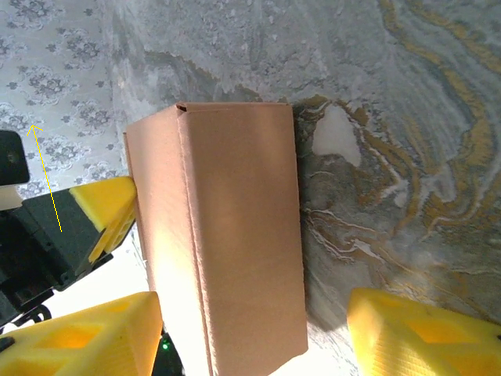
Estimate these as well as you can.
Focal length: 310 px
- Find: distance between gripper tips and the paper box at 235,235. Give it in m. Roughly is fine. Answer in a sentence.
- Distance is 0.02 metres.
